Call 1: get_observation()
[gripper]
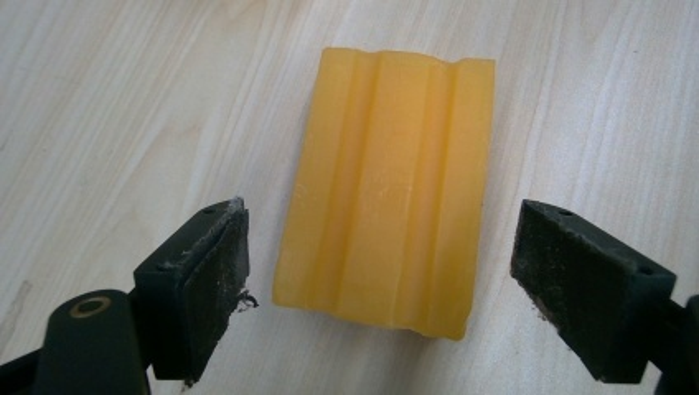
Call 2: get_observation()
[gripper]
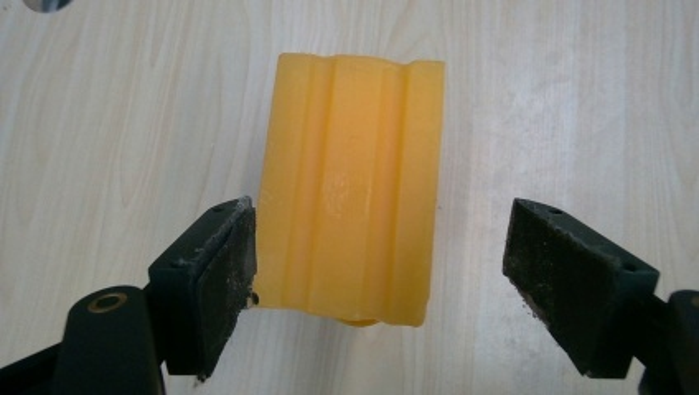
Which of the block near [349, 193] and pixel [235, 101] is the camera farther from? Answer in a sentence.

Pixel [235, 101] is the more distant one.

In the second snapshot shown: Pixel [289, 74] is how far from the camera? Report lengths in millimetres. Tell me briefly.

Approximately 149 millimeters.

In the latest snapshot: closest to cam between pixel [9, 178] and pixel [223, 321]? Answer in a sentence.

Pixel [223, 321] is closer to the camera.

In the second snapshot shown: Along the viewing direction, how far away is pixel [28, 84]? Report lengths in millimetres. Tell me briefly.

Estimated at 257 millimeters.

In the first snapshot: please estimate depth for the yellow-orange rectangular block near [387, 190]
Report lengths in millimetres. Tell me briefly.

Depth: 132 millimeters.

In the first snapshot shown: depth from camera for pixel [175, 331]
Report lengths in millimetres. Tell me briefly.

About 66 millimeters from the camera.

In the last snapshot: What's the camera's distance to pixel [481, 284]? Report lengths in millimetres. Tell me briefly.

Around 214 millimeters.

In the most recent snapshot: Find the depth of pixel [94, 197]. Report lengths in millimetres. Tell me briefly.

241 millimeters.

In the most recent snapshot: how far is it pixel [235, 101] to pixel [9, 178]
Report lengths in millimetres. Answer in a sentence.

I'd say 167 millimeters.

